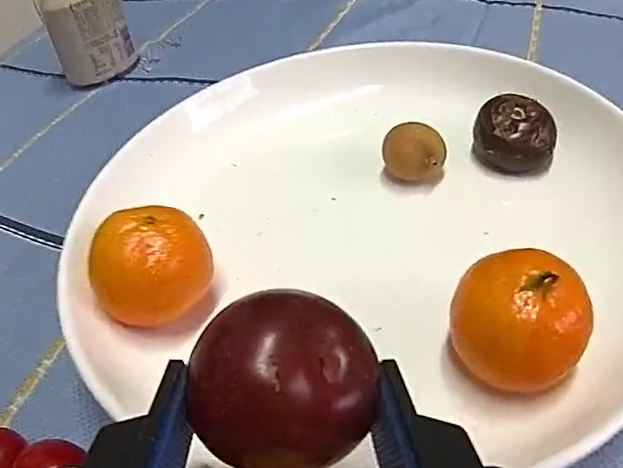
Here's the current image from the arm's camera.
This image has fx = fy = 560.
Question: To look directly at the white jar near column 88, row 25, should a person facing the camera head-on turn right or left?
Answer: right

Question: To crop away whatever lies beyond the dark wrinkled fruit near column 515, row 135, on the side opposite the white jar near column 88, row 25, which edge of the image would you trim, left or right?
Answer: right

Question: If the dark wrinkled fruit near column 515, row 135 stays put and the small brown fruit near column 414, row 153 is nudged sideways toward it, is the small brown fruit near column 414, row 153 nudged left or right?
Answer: right

